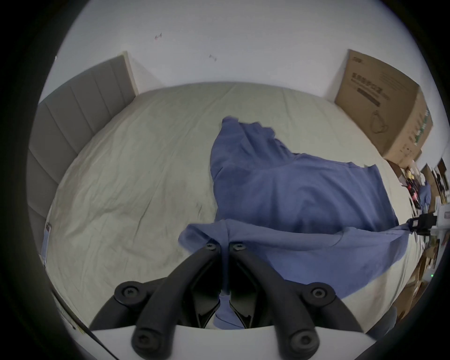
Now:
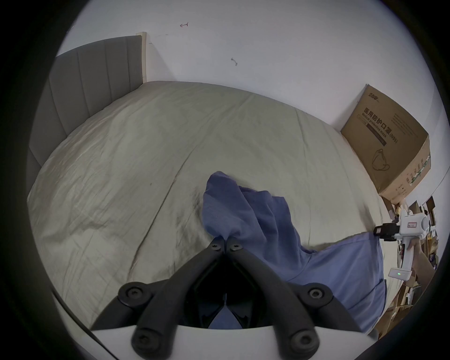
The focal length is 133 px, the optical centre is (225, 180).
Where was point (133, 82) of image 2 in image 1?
[126, 97]
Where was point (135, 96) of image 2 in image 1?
[131, 108]
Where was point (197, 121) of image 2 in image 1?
[184, 118]
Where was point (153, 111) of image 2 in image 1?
[147, 118]
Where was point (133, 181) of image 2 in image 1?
[136, 173]
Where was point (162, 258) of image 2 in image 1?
[158, 223]
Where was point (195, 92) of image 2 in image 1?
[182, 93]
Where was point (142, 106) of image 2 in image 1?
[137, 116]
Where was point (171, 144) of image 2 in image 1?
[163, 141]
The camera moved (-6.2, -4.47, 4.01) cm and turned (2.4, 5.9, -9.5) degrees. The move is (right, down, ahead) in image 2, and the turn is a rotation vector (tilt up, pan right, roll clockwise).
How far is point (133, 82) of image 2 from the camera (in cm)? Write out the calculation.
Same point in image 1: (126, 97)
Lens distortion: too large to triangulate
Depth by eye ≈ 51.8 cm
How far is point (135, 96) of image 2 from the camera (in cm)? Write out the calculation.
Same point in image 1: (131, 108)
Lens distortion: too large to triangulate
Depth by eye ≈ 45.6 cm
